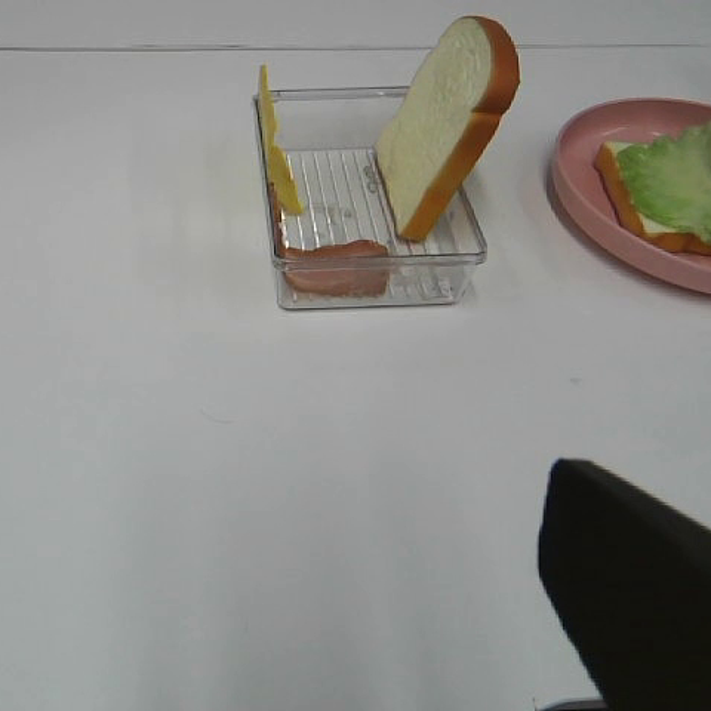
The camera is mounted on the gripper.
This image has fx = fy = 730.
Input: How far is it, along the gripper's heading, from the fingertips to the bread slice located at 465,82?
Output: 15 inches from the fingertips.
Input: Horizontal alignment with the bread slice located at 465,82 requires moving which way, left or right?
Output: Looks like right.
